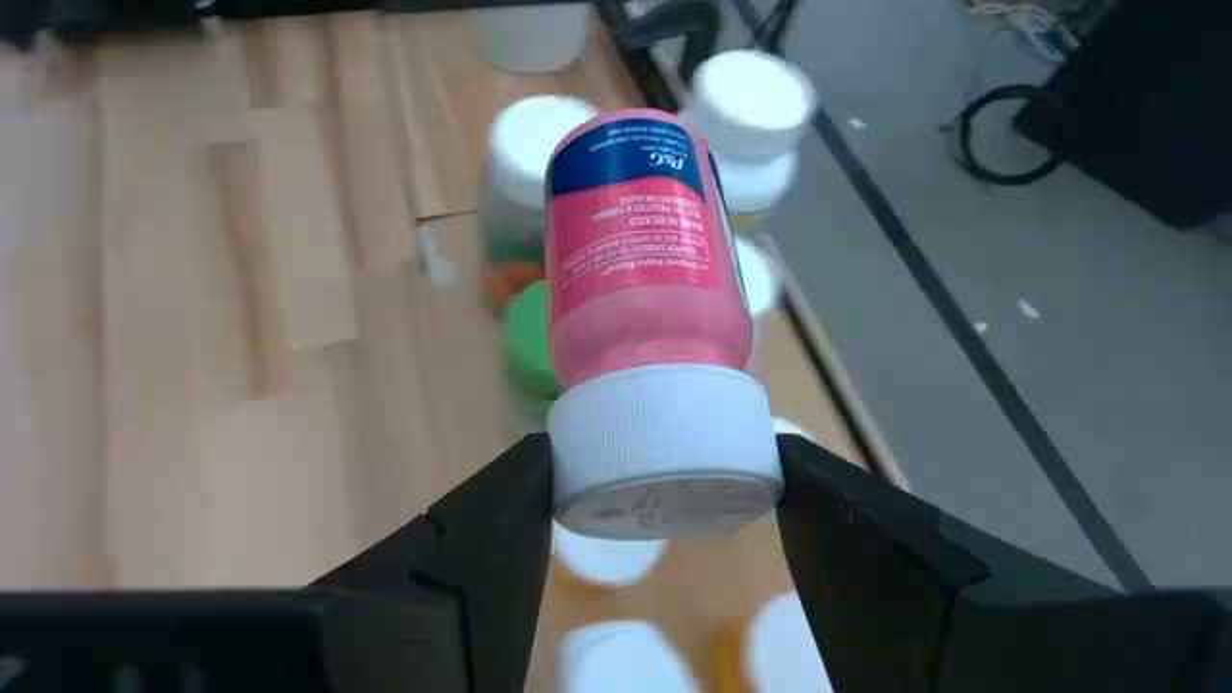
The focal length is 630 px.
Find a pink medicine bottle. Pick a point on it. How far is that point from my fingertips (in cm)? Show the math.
Where the fingertips would meet: pixel (672, 457), depth ≈ 10.9 cm
Pink medicine bottle: pixel (661, 424), depth ≈ 8.9 cm
Ahead = object depth − fingertip depth = 8.9 − 10.9 = -2.0 cm
Right of the fingertips ≈ -0.4 cm
Down from the fingertips ≈ -0.8 cm
Straight-line distance = √(ahead² + right² + down²) = √((-2.0)² + (-0.4)² + (-0.8)²) = 2.2 cm
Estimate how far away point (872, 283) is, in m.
1.517
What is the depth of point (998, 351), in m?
1.470
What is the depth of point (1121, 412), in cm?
143.3
